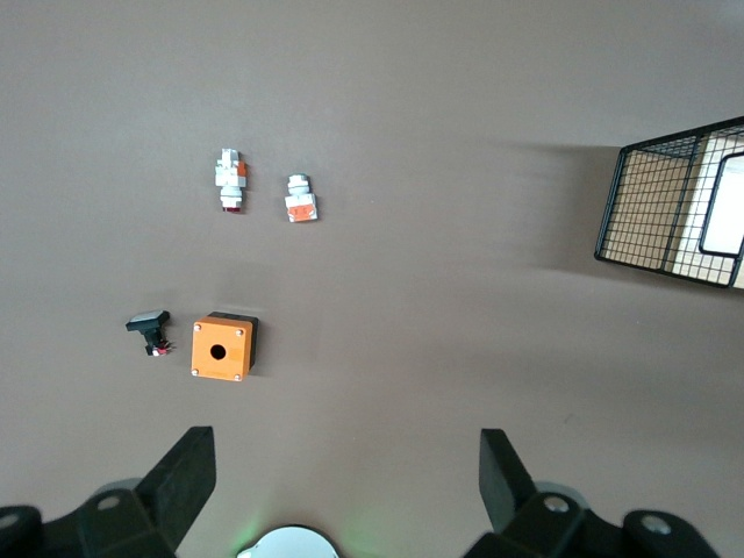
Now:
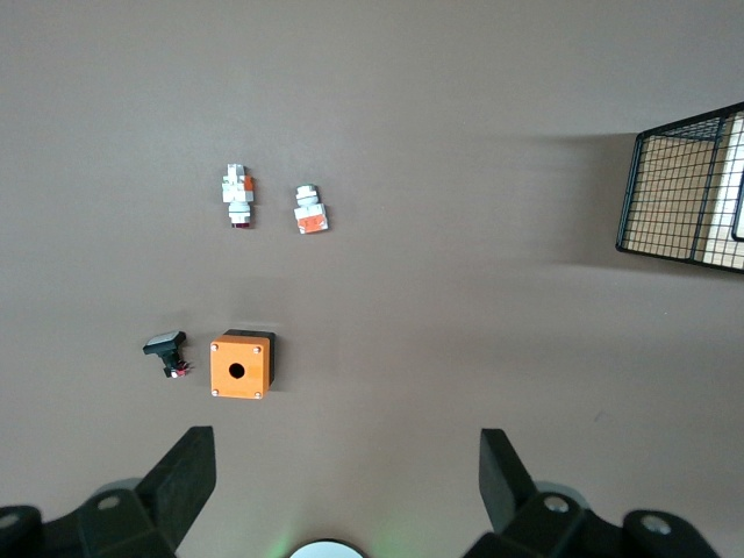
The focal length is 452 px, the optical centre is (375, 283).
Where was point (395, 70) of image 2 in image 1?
[393, 69]
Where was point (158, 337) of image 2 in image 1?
[142, 315]
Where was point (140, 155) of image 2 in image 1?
[135, 133]
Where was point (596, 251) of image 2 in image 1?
[575, 258]
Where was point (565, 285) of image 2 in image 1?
[543, 289]
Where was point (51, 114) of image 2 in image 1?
[49, 86]
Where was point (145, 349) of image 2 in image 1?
[128, 325]
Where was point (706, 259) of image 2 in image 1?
[675, 270]
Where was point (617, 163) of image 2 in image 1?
[600, 174]
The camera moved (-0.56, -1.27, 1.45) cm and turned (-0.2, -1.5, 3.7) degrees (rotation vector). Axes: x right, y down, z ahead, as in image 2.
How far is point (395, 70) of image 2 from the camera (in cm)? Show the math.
Match in image 1: (393, 69)
Lens distortion: small
Without the rotation = (393, 69) rotated by (0.2, 1.5, -3.7) degrees = (391, 66)
Shift in x = 391 − 395 = -4 px, too small to triangulate
Depth by eye ≈ 59.1 cm
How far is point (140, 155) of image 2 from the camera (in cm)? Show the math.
Match in image 1: (135, 133)
Lens distortion: small
Without the rotation = (135, 133) rotated by (0.2, 1.5, -3.7) degrees = (141, 149)
Shift in y = 149 − 155 = -6 px, too small to triangulate
Depth by eye ≈ 62.0 cm
